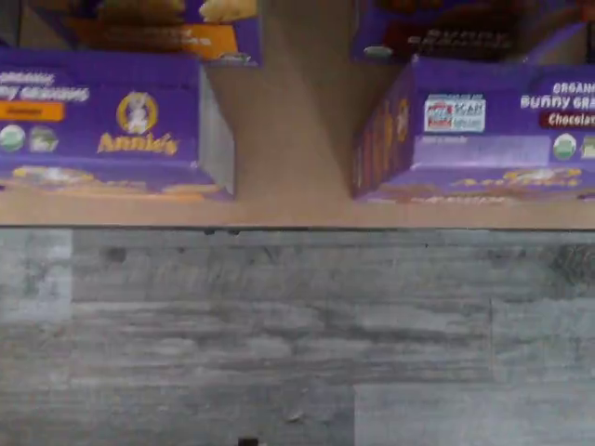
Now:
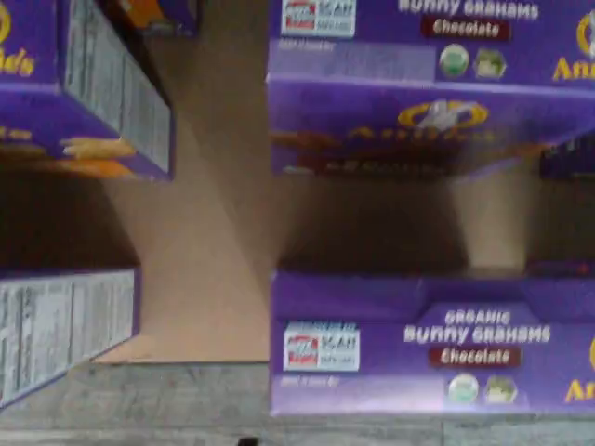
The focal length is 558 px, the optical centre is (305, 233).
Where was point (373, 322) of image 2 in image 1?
[495, 93]
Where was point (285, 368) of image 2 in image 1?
[426, 130]
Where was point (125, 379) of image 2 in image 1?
[211, 256]
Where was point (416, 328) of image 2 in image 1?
[530, 97]
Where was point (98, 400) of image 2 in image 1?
[186, 275]
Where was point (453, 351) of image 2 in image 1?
[558, 115]
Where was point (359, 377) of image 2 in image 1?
[484, 136]
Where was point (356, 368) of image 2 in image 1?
[482, 129]
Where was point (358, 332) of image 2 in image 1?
[484, 100]
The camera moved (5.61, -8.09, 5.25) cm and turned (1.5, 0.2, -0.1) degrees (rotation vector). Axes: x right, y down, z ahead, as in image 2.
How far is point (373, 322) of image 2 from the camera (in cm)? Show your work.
Same point in image 1: (495, 93)
Lens distortion: small
With the camera's turn undone = (495, 93) rotated by (-1.5, -0.2, 0.1) degrees = (492, 109)
Parallax in y = 109 - 322 = -213 px
Pixels from centre = 109 - 233 = -124 px
Depth = (focal length * move down - pixels from centre * move ahead) / parallax = (558 * (-8.09) - (-124) * 5.25) / (-213) = (-4514.22 - (-651)) / (-213) = -3863.22 / (-213) = 18.1 cm
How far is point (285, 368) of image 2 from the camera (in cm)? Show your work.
Same point in image 1: (426, 130)
Lens distortion: small
With the camera's turn undone = (426, 130) rotated by (-1.5, -0.2, 0.1) degrees = (424, 145)
Parallax in y = 145 - 368 = -223 px
Pixels from centre = 145 - 233 = -88 px
Depth = (focal length * move down - pixels from centre * move ahead) / parallax = (558 * (-8.09) - (-88) * 5.25) / (-223) = (-4514.22 - (-462)) / (-223) = -4052.22 / (-223) = 18.2 cm
